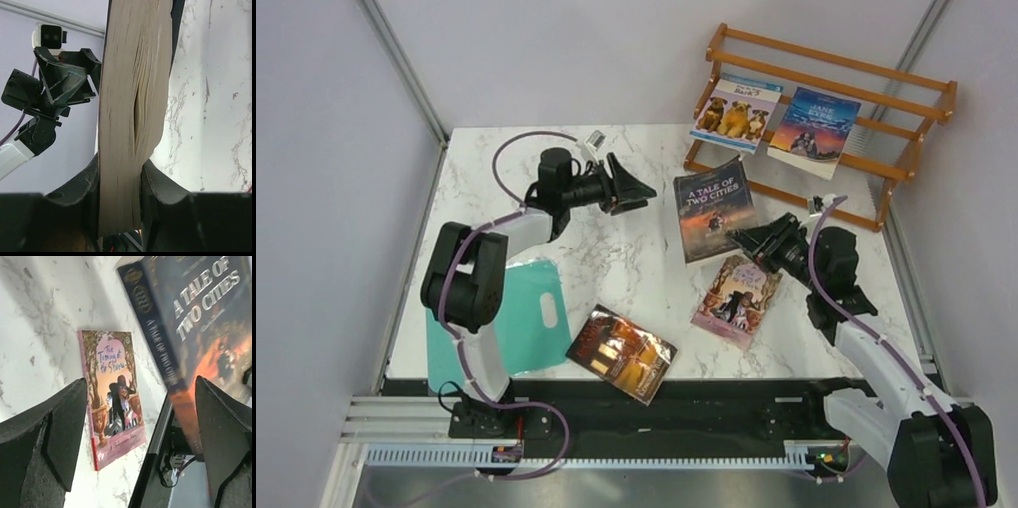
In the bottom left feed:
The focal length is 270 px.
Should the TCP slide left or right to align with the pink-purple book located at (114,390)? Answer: From what I can see, left.
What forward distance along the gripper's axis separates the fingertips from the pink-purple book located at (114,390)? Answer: Something like 0.143 m.
